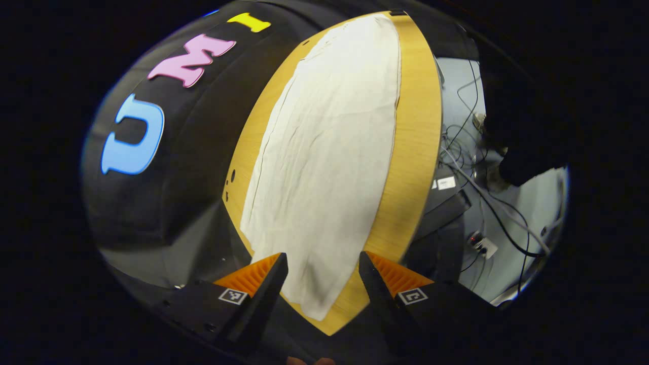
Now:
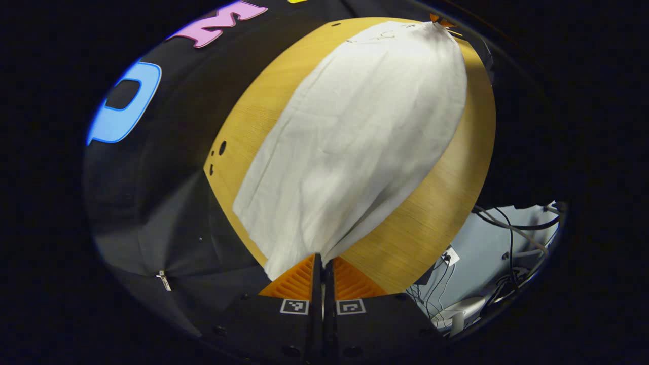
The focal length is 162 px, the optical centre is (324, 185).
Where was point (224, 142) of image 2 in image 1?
[234, 170]
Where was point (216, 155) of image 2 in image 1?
[229, 183]
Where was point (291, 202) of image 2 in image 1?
[270, 198]
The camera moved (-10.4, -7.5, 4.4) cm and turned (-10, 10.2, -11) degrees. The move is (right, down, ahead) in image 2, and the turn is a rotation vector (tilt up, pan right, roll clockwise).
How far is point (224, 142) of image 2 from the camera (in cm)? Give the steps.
Same point in image 1: (234, 170)
Lens distortion: too large to triangulate
Estimated depth ~ 45.5 cm
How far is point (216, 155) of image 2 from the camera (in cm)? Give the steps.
Same point in image 1: (229, 183)
Lens distortion: too large to triangulate
Estimated depth ~ 46.7 cm
